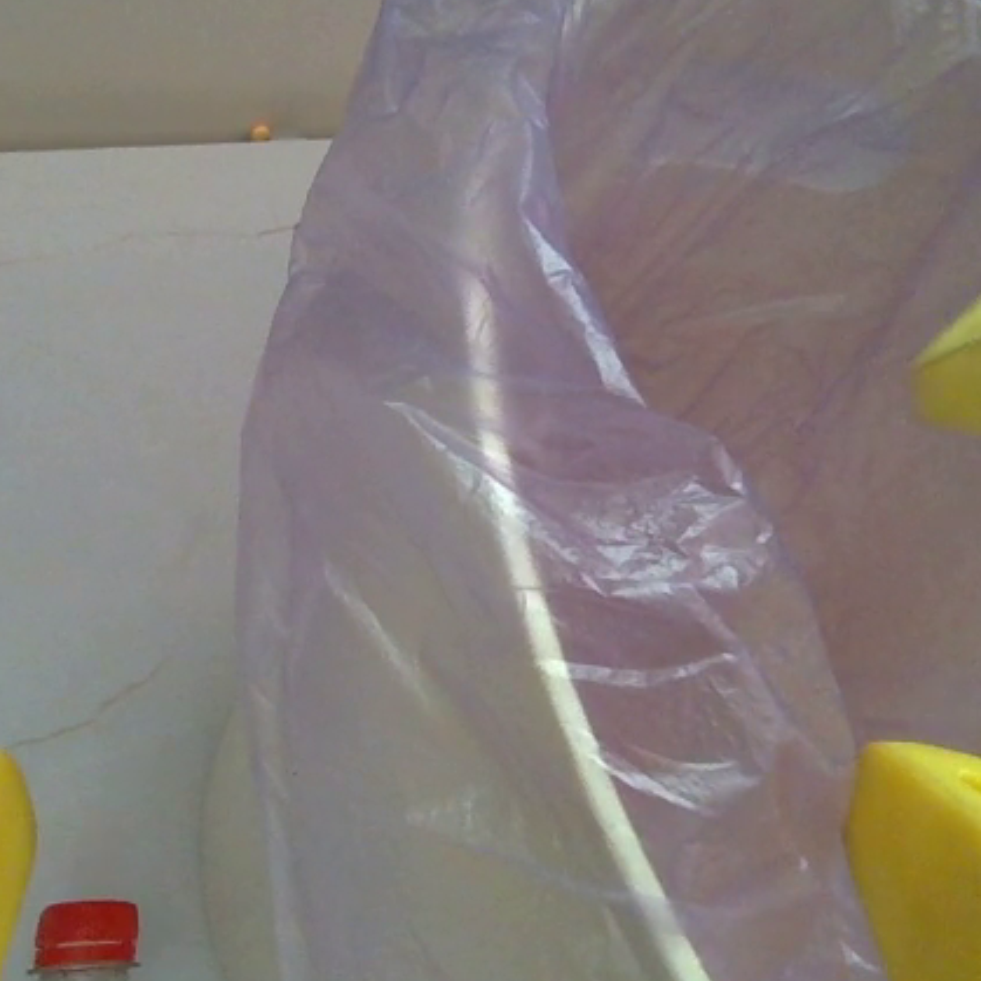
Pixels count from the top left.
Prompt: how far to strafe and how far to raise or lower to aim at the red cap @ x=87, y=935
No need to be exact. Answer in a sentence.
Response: The in-plane displacement between the gripper axis and the red cap @ x=87, y=935 amounts to 10 centimetres left and 18 centimetres down.

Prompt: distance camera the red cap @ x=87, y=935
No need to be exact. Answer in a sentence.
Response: The red cap @ x=87, y=935 appears at a camera distance of 28 centimetres.

